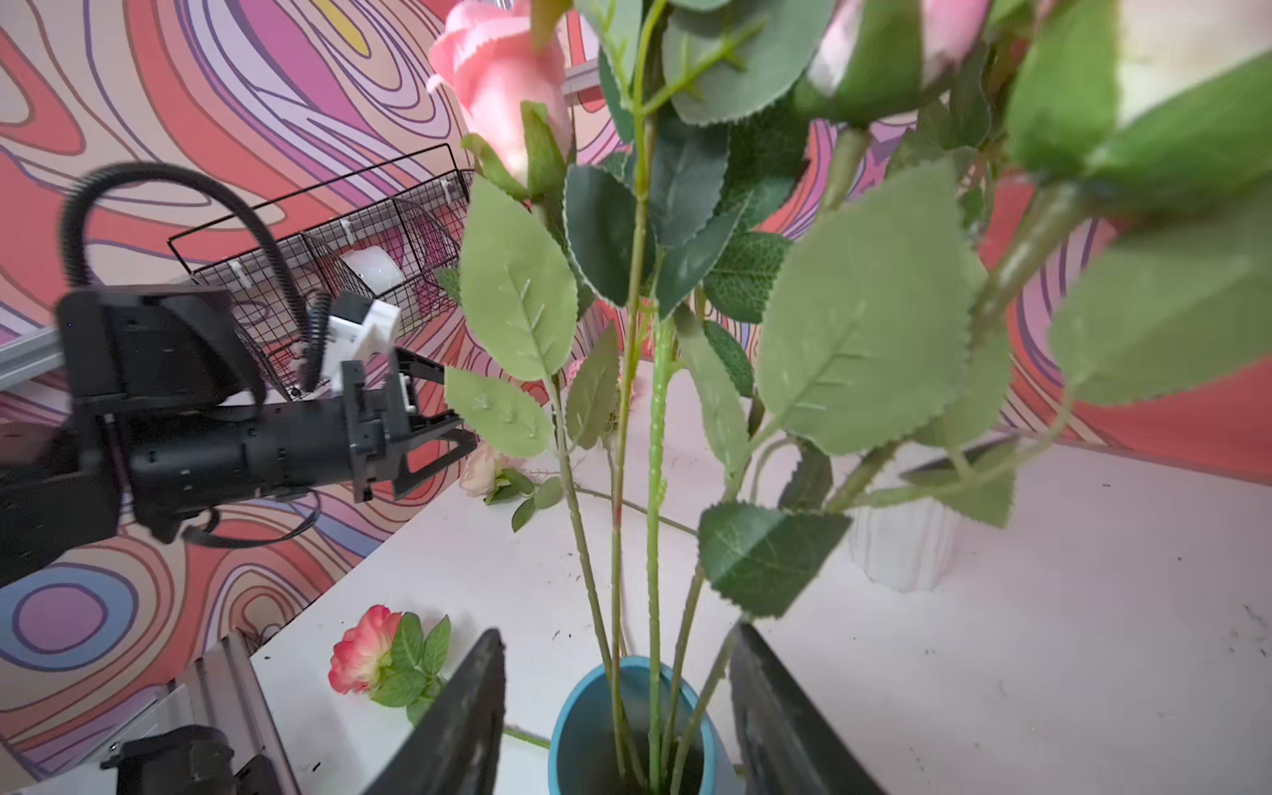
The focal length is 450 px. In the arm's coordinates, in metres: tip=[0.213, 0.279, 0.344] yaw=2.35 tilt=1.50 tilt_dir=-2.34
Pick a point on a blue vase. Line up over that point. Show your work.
Blue vase: at (580, 757)
Where the gripper would land: below the picture
Error right in the picture ≈ -0.050 m
Error up in the picture ≈ 0.041 m
Picture right, in the arm's axes = (cos(yaw), sin(yaw)) = (cos(2.35), sin(2.35)) = (-0.703, 0.711)
Picture up, in the arm's axes = (-sin(yaw), cos(yaw)) = (-0.711, -0.703)
Move = error right × picture right + error up × picture up = -0.050 × (-0.703, 0.711) + 0.041 × (-0.711, -0.703) = (0.006, -0.064) m
New position = tip + move = (0.213, 0.279) + (0.006, -0.064) = (0.219, 0.215) m
Distance to move = √(0.006² + (-0.064)²) = 0.064 m
Already lined up (within 0.02 m)? 0.064 ≥ 0.02, so no
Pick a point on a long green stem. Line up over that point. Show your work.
Long green stem: at (686, 738)
Where the gripper would land: below the picture
Error right in the picture ≈ 0.002 m
Error up in the picture ≈ 0.035 m
Picture right, in the arm's axes = (cos(yaw), sin(yaw)) = (cos(2.35), sin(2.35)) = (-0.703, 0.711)
Picture up, in the arm's axes = (-sin(yaw), cos(yaw)) = (-0.711, -0.703)
Move = error right × picture right + error up × picture up = 0.002 × (-0.703, 0.711) + 0.035 × (-0.711, -0.703) = (-0.026, -0.023) m
New position = tip + move = (0.213, 0.279) + (-0.026, -0.023) = (0.187, 0.256) m
Distance to move = √((-0.026)² + (-0.023)²) = 0.035 m
Already lined up (within 0.02 m)? 0.035 ≥ 0.02, so no
